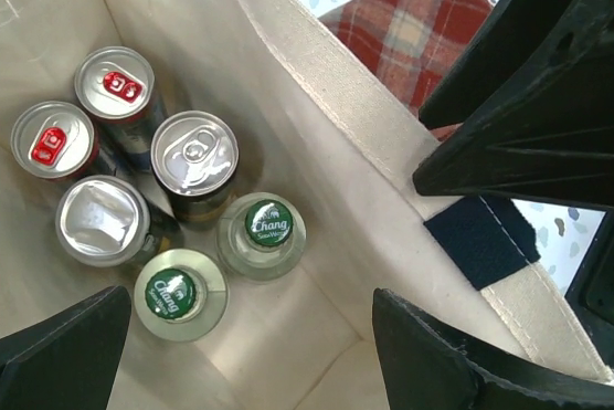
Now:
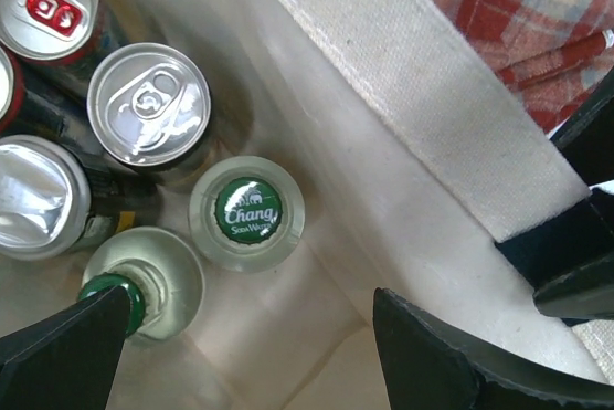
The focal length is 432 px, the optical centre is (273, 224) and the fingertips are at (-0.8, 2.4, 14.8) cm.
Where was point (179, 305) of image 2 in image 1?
[215, 304]
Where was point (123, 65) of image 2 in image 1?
[176, 126]
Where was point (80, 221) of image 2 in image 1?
[141, 237]
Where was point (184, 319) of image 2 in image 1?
[215, 321]
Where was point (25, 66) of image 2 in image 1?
[100, 126]
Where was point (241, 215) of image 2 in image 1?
[264, 225]
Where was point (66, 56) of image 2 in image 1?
[130, 116]
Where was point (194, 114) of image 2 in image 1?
[226, 159]
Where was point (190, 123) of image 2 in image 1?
[223, 165]
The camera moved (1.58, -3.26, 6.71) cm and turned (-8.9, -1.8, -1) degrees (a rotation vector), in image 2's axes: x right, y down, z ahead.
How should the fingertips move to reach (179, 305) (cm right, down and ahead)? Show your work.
Same point in image 1: (215, 304)
Lens distortion: small
With the camera's turn undone = (215, 304) rotated by (8.9, 1.8, 1) degrees = (229, 235)
Disparity in y = 235 - 305 = -70 px
Pixels from centre = 235 - 224 = 11 px
Depth = (focal length * move down - pixels from centre * move ahead) / disparity = (432 * (-3.26) - 11 * 6.71) / (-70) = (-1408.32 - 73.81) / (-70) = -1482.13 / (-70) = 21.2 cm
Right of the camera = (x - centre x) * depth / focal length = (179 - 273) * 21.2 / 432 = -4.6 cm
Down from the camera = (y - centre y) * depth / focal length = (305 - 224) * 21.2 / 432 = 4.0 cm
Offset = (right, down, depth) - fingertips = (-4.6, 4.0, 21.2) - (-0.8, 2.4, 14.8) = (-3.8, 1.6, 6.4) cm
Would closing now pinch that exact spot? no
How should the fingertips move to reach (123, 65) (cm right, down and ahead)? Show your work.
Same point in image 1: (176, 126)
Lens distortion: small
With the camera's turn undone = (176, 126) rotated by (8.9, 1.8, 1) degrees = (188, 52)
Disparity in x = 188 - 123 = 65 px
Pixels from centre = 188 - 273 = -85 px
Depth = (focal length * move right - pixels from centre * move ahead) / disparity = (432 * 1.58 - (-85) * 6.71) / 65 = (682.56 - (-570.35)) / 65 = 1252.91 / 65 = 19.3 cm
Right of the camera = (x - centre x) * depth / focal length = (123 - 273) * 19.3 / 432 = -6.7 cm
Down from the camera = (y - centre y) * depth / focal length = (65 - 224) * 19.3 / 432 = -7.1 cm
Offset = (right, down, depth) - fingertips = (-6.7, -7.1, 19.3) - (-0.8, 2.4, 14.8) = (-5.9, -9.5, 4.5) cm
Would closing now pinch that exact spot? no
